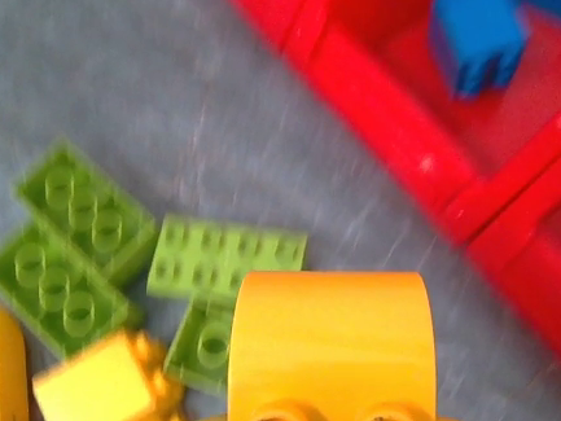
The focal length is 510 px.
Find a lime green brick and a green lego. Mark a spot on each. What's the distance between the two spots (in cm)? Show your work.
Lime green brick: pixel (202, 257), depth ≈ 21.4 cm
Green lego: pixel (70, 197), depth ≈ 22.3 cm
Offset across the image ≈ 6.7 cm
Depth offset = 22.3 − 21.4 = 0.9 cm
Total distance = √(offset across the image² + depth offset²) = √(6.7² + 0.9²) = 6.8 cm
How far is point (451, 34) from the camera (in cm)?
22.6
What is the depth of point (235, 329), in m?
0.079
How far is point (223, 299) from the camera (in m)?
0.209
